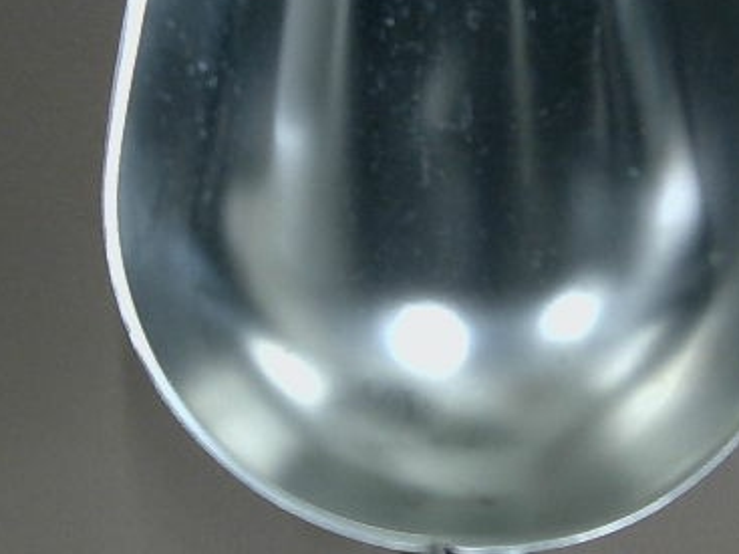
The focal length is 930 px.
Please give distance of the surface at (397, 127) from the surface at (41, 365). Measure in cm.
Roughly 9.4 cm.
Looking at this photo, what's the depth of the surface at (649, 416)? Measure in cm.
Roughly 12.9 cm.
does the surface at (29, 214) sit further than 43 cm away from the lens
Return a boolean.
False
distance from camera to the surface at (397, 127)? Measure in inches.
Roughly 5.4 in.
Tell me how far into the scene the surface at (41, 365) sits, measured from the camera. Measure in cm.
Roughly 18.6 cm.
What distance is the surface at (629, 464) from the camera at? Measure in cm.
Roughly 12.7 cm.
